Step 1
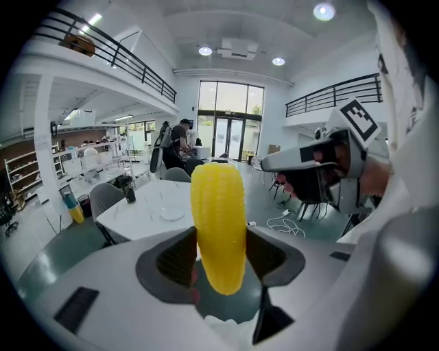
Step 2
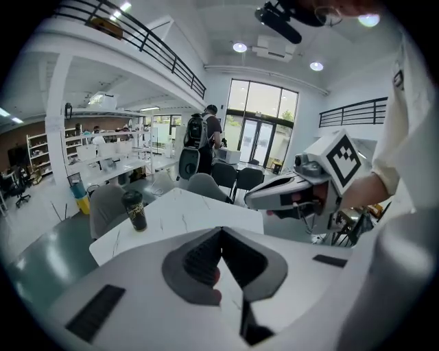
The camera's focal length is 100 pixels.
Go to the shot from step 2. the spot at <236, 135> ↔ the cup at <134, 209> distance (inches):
221.1
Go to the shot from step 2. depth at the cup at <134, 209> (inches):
12.9
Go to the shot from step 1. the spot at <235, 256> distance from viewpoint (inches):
3.9
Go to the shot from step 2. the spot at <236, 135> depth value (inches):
209.6
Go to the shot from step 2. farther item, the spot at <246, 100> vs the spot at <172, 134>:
spot at <172, 134>
